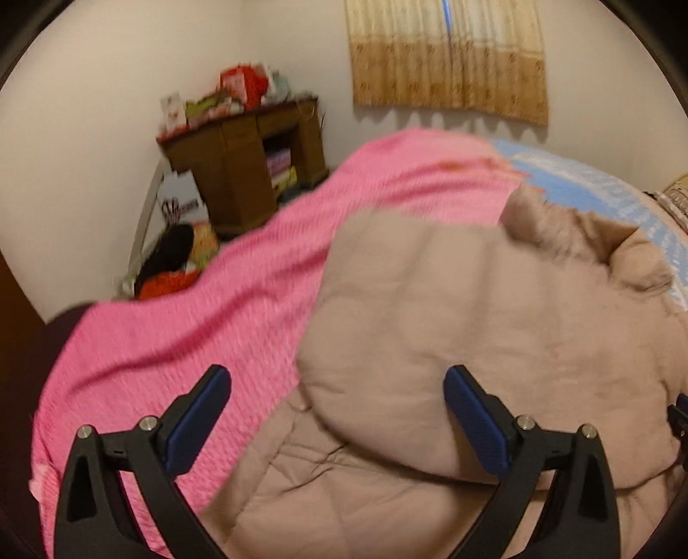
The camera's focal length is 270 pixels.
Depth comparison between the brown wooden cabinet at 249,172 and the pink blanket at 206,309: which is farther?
the brown wooden cabinet

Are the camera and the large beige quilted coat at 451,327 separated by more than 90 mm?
yes

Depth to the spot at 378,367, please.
124 mm

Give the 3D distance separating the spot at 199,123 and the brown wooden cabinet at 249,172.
405 mm

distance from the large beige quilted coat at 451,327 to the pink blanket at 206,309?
183 mm

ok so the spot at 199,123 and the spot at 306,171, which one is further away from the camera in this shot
the spot at 306,171

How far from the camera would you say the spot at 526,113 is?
1113 mm

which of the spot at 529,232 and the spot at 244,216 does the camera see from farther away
the spot at 244,216

